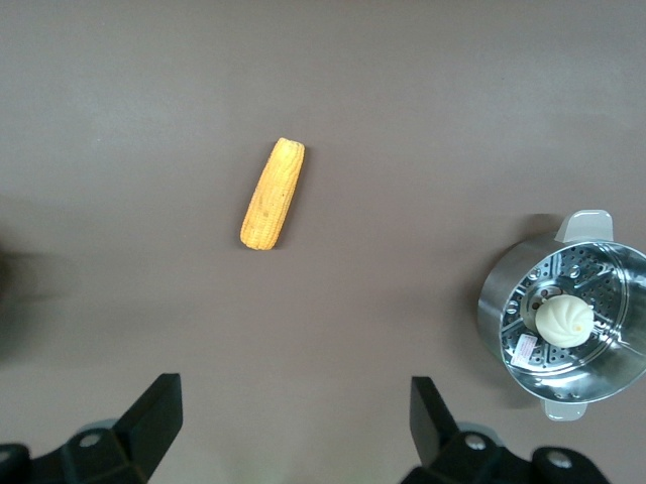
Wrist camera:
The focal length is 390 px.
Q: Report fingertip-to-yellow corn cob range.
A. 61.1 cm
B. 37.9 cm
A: B
